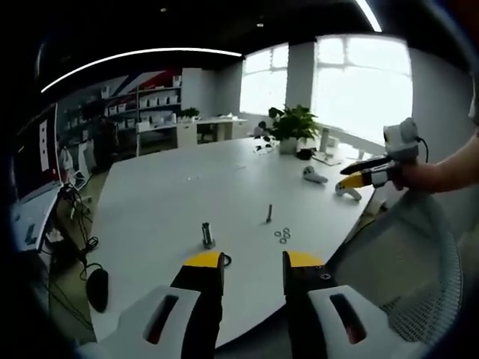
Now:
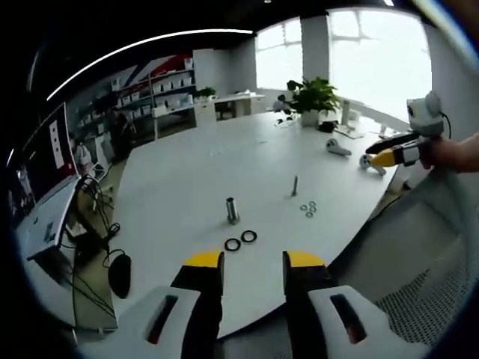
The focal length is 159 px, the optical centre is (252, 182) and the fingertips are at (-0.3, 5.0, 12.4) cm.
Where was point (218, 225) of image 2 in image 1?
[193, 248]
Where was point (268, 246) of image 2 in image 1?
[243, 269]
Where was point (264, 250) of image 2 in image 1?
[239, 273]
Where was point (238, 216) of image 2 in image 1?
[213, 241]
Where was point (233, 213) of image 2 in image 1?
[209, 237]
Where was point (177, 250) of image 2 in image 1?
[154, 271]
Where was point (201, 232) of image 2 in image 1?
[177, 255]
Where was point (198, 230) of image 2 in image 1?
[174, 252]
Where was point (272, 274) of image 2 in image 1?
[252, 293]
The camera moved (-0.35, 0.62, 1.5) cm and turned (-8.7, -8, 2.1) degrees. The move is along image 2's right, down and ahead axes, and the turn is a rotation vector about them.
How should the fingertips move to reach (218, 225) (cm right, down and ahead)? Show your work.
Same point in image 1: (193, 248)
Lens distortion: too large to triangulate
Depth by eye ≈ 36.4 cm
Right of the camera ≈ -8.1 cm
Down from the camera ≈ 10.3 cm
From the fingertips = (right, down, depth) - fingertips = (-8.1, 10.3, 36.4) - (-0.3, 5.0, 12.4) = (-7.8, 5.3, 24.0) cm
Is that point where the fingertips would close? no
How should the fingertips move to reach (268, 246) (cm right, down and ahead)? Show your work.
Same point in image 1: (243, 269)
Lens distortion: too large to triangulate
Depth by eye ≈ 31.2 cm
Right of the camera ≈ 3.4 cm
Down from the camera ≈ 13.4 cm
From the fingertips = (right, down, depth) - fingertips = (3.4, 13.4, 31.2) - (-0.3, 5.0, 12.4) = (3.7, 8.4, 18.8) cm
Is that point where the fingertips would close? no
